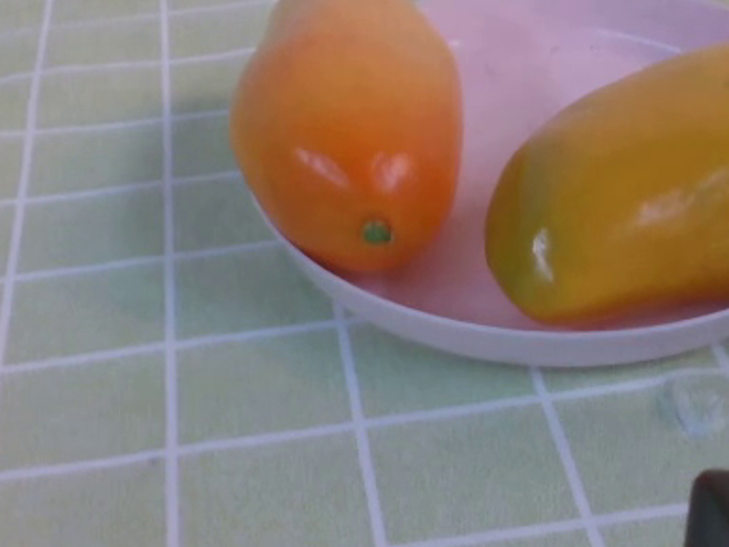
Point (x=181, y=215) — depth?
14.1 inches
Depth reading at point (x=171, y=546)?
10.3 inches
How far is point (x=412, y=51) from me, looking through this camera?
12.4 inches
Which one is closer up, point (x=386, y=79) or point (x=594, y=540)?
point (x=594, y=540)
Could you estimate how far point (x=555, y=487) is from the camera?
10.5 inches
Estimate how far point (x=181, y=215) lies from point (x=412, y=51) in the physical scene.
3.7 inches
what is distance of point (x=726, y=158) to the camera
10.7 inches
